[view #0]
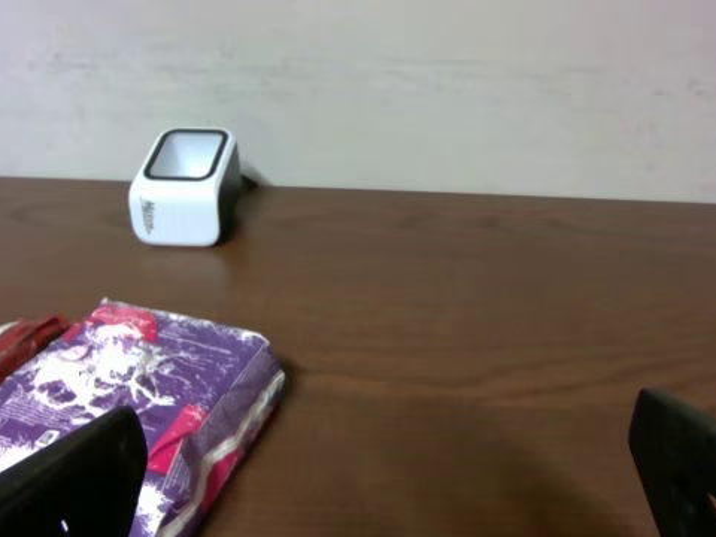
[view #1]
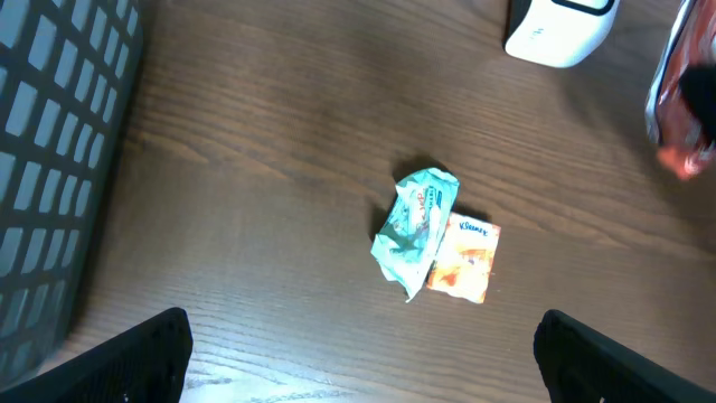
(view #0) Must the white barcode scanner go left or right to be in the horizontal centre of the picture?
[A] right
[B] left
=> [A]
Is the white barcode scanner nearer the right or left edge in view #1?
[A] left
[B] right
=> [B]
